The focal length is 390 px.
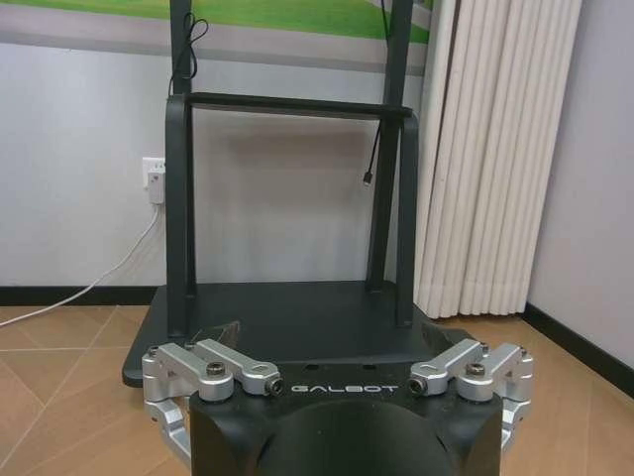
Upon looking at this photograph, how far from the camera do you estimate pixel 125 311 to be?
1.098 meters

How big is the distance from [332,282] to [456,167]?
1.562ft

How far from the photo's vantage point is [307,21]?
39.31 inches

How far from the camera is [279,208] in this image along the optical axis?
1126 millimetres

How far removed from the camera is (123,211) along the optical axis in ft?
3.487

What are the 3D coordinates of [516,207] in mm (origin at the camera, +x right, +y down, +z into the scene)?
(566, -92, 1069)

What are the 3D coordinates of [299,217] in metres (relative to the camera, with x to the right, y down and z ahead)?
(-0.038, -0.068, 1.142)

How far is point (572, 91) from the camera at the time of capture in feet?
3.331

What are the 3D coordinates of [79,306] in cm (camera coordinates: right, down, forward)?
(-66.9, 19.0, 110.4)

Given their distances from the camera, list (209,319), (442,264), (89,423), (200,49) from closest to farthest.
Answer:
(89,423)
(209,319)
(200,49)
(442,264)

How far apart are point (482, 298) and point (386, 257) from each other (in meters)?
0.303

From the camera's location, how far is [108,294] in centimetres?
111.5

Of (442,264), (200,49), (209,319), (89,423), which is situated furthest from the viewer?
(442,264)

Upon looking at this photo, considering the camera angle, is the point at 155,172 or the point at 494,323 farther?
the point at 494,323

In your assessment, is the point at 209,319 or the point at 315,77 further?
the point at 315,77

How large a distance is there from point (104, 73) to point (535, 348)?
1.325 m

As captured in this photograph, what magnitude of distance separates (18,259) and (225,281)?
0.564m

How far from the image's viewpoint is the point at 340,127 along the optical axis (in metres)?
1.086

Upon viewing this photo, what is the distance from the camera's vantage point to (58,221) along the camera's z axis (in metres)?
1.045

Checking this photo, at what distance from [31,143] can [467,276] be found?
122.3cm

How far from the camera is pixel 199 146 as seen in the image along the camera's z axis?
3.430 ft

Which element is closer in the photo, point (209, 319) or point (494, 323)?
point (209, 319)

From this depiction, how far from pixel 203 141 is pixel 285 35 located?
350mm
